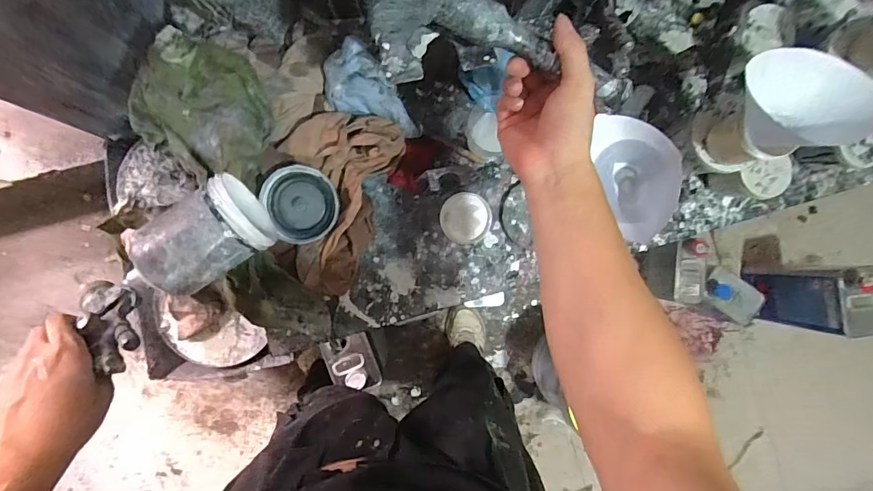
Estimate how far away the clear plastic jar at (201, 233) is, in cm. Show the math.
Edge pixels: (139, 277), (259, 201)
True size ≈ 15.5 cm
Size in the image = √((259 - 139)² + (277 - 201)²) = 142 px
Focal length ≈ 440 px
Distance = focal length × true size / size in the image = 440 × 15.5 / 142 = 48.0 cm
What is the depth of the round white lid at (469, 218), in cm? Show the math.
Edge pixels: (439, 218), (492, 218)
True size ≈ 7.5 cm
Size in the image = 492 - 439 = 53 px
Distance = focal length × true size / size in the image = 440 × 7.5 / 53 = 62.3 cm
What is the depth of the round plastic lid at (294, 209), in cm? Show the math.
Edge pixels: (258, 199), (339, 199)
True size ≈ 10.6 cm
Size in the image = 339 - 258 = 81 px
Distance = focal length × true size / size in the image = 440 × 10.6 / 81 = 57.6 cm
